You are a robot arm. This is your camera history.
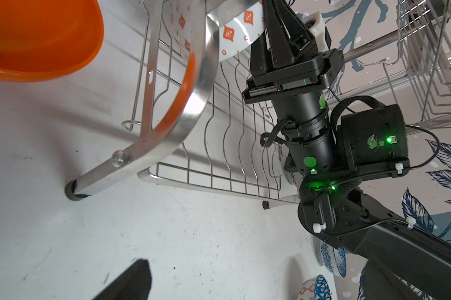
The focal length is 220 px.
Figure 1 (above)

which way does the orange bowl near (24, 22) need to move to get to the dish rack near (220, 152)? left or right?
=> right
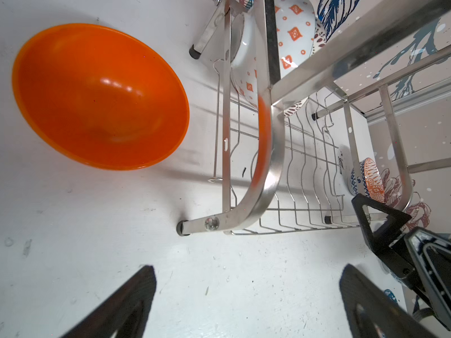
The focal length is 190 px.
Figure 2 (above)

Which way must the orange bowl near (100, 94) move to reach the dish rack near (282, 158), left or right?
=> right
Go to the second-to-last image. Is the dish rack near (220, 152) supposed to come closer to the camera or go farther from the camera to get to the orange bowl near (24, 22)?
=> closer
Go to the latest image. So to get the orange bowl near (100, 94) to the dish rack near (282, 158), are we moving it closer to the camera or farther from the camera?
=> closer
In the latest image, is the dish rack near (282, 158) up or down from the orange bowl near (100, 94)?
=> down
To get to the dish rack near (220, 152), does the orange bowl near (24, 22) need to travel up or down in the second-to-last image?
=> down
